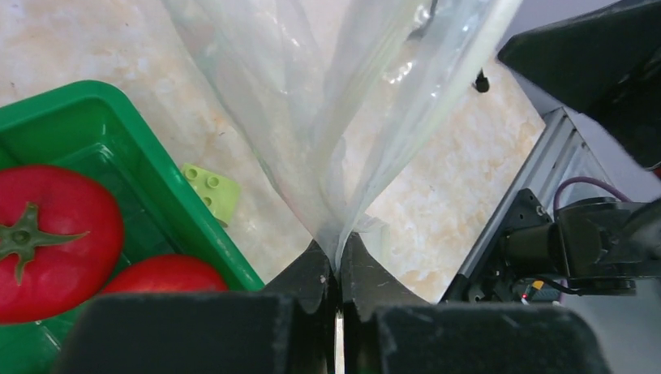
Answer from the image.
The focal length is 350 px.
How far does the spot at pixel [393, 259] lie from the point of view of this shot? Report lengths in cm. Answer in JSON. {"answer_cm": 34.5}
State how much farther from the camera the spot at pixel [452, 264] is than the spot at pixel [636, 237]. Report lengths in cm. Answer in JSON. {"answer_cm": 10.5}
Which is farther from the spot the photo was taken from, the spot at pixel [99, 227] or the spot at pixel [443, 275]? Answer in JSON. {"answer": "spot at pixel [443, 275]"}
distance camera the spot at pixel [564, 185]
Report lengths in cm. Answer in JSON. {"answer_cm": 51.6}
How far into the scene is the spot at pixel [552, 149], counting from the camera? Report lengths in cm. Answer in JSON. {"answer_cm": 53.8}
